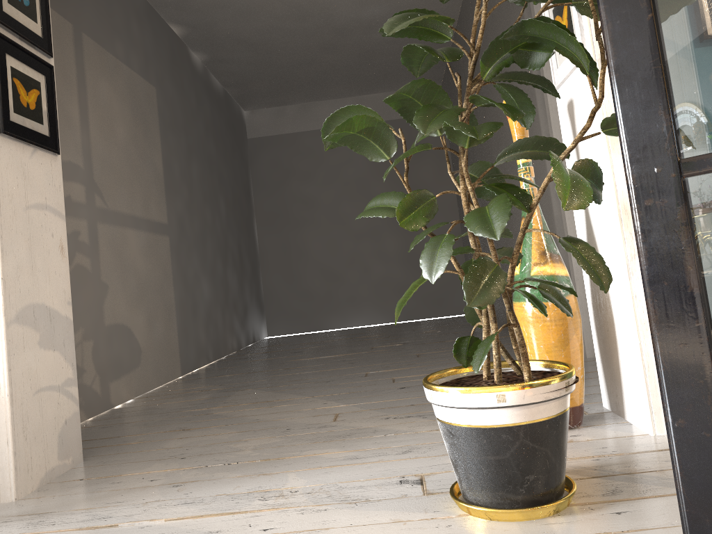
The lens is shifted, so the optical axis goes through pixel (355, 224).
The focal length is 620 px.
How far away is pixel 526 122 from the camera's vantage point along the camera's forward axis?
1655 mm

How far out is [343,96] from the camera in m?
8.11

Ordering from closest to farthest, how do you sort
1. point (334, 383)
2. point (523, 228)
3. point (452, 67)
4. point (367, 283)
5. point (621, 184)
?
point (523, 228) < point (621, 184) < point (334, 383) < point (452, 67) < point (367, 283)

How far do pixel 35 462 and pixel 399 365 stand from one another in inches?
90.8

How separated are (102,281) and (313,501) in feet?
8.07

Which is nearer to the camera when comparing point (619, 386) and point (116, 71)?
point (619, 386)

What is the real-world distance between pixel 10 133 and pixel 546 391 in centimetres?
188

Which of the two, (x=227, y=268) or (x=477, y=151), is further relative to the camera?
(x=227, y=268)

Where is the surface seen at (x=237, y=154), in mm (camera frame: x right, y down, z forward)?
(-1443, -863, 7486)

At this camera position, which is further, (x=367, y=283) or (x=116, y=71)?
(x=367, y=283)

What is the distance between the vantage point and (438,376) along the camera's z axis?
158 cm

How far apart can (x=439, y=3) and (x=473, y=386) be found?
4965 mm

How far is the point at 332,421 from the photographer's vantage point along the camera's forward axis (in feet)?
8.30

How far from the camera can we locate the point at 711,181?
90 centimetres

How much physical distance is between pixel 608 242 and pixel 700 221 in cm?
111

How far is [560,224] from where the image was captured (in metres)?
3.46

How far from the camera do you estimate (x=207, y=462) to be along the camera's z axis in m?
2.10

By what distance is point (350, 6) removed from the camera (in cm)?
549

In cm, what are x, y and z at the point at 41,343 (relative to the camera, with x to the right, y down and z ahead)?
(-110, 41, 215)

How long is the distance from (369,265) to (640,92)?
701 centimetres

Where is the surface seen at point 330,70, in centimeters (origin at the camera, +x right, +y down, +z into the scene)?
(-29, -177, 706)

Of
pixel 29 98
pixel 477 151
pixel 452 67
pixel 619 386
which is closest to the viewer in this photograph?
pixel 619 386

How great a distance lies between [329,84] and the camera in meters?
7.53
